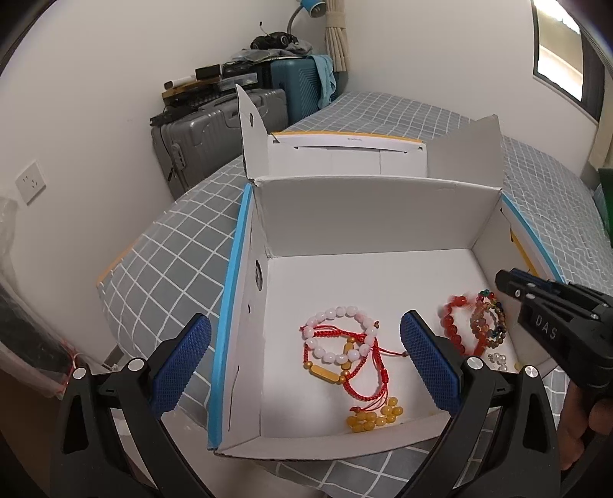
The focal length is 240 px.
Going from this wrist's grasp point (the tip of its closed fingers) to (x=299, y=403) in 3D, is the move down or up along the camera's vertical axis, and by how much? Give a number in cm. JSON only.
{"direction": "down", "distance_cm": 11.1}

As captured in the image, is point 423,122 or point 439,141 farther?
point 423,122

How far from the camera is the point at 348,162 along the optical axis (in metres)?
0.438

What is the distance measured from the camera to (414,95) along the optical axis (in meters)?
0.887

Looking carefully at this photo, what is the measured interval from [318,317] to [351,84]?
1.246m

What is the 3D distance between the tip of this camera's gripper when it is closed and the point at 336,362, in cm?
12.2

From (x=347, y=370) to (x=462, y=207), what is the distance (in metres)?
0.245

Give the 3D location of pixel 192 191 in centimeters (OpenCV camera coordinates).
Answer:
(-24.3, -13.1, 45.6)

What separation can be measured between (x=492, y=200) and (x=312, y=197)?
0.252 m

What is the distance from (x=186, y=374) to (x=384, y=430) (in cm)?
18.6

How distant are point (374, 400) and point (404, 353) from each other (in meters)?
0.061

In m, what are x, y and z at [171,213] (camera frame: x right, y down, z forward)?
(-0.252, -0.073, 0.393)

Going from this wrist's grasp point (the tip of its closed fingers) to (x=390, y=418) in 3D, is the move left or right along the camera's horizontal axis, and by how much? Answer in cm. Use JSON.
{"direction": "right", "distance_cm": 8.3}

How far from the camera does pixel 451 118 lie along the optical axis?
77.4 centimetres

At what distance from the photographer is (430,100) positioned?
855mm

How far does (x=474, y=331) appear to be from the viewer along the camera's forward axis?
0.226m

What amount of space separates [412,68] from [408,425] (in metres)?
1.289

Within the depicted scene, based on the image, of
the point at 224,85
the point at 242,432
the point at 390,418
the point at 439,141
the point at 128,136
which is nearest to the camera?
the point at 242,432

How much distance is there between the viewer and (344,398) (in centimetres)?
19.4

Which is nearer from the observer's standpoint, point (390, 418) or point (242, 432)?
point (242, 432)

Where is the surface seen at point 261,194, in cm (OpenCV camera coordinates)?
(-4.5, -6.0, 23.6)

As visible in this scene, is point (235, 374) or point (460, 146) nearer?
point (235, 374)

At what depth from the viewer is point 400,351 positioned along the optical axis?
22.4 cm

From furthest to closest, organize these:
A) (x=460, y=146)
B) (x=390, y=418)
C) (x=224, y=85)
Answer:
(x=224, y=85) > (x=460, y=146) > (x=390, y=418)

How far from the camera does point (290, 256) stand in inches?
12.31

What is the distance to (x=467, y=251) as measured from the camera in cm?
31.4

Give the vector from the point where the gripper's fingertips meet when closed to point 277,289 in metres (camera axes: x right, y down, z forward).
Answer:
(-0.032, 0.010, 0.151)
